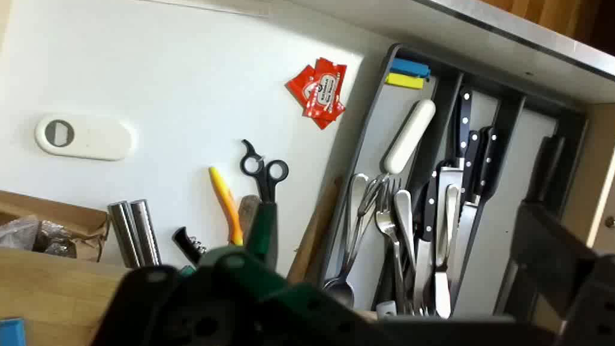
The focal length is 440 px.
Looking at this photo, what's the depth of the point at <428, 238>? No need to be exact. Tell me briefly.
The distance from the camera to the point at <428, 238> is 61 centimetres.
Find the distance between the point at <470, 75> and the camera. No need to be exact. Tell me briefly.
The point at <470, 75> sits 59 centimetres from the camera.
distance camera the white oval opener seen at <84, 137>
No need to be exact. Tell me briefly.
Measured from the camera, the white oval opener seen at <84, 137> is 52 centimetres away.
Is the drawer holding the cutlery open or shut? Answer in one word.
Open
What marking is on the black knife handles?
Small silver rivet dots
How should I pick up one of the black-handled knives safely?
Grasp it by the black handle and keep clear of the blade.
